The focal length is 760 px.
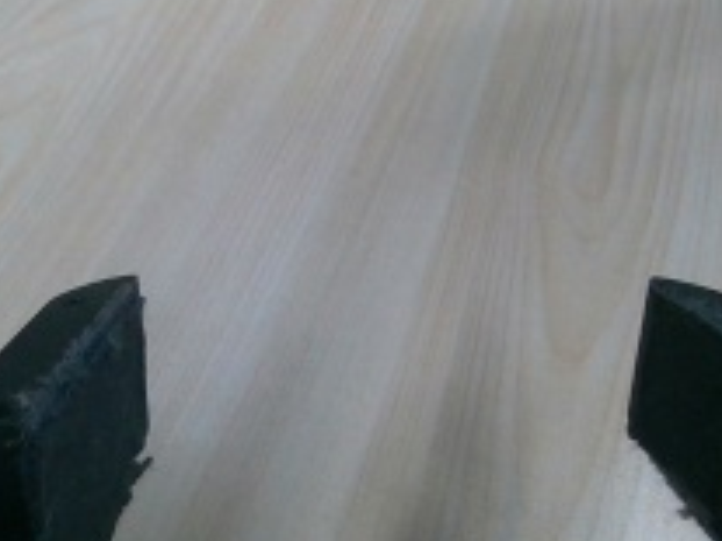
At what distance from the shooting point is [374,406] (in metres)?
0.168

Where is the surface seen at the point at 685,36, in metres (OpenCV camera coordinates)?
(0.104, -0.075, 0.249)

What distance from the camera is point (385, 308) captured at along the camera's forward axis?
184 mm

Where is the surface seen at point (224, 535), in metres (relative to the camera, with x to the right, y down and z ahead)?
(-0.027, 0.053, 0.150)

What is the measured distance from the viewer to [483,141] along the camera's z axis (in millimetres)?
219

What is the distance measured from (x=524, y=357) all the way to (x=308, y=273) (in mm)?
56

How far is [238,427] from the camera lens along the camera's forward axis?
164 mm

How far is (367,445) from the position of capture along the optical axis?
16.2cm

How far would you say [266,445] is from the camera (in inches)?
6.35

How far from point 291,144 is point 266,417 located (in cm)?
8.5

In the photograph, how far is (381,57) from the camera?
0.241 meters

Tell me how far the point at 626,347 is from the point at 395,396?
0.181ft

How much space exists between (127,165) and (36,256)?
0.037 m

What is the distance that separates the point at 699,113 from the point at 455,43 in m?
0.076

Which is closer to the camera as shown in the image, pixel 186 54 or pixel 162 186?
pixel 162 186

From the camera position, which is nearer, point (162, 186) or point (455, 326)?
point (455, 326)

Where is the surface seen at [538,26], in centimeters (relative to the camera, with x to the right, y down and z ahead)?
(5.8, -8.0, 25.1)

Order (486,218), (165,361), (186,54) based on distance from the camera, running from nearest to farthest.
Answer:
(165,361), (486,218), (186,54)

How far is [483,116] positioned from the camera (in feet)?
0.738

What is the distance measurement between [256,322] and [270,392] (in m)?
0.019

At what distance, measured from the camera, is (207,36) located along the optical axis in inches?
9.73

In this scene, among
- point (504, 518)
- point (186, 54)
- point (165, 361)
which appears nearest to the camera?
point (504, 518)

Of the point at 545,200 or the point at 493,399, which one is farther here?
the point at 545,200
